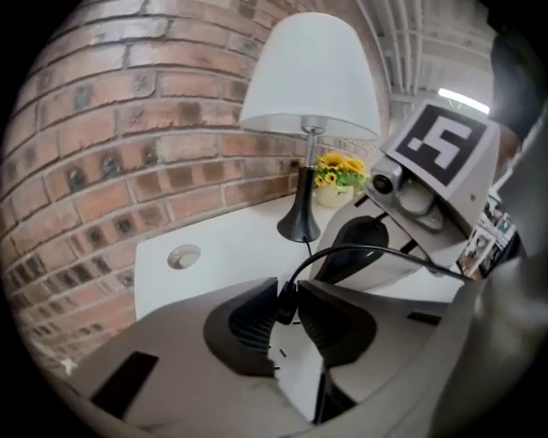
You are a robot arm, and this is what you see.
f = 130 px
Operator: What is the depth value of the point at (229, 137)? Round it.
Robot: 9 in
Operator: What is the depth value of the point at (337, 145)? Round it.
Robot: 23 in
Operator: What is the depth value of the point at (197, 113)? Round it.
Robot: 7 in
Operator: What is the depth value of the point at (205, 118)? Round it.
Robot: 7 in
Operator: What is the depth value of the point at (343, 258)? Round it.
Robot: 5 in
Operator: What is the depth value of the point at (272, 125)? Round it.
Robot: 8 in
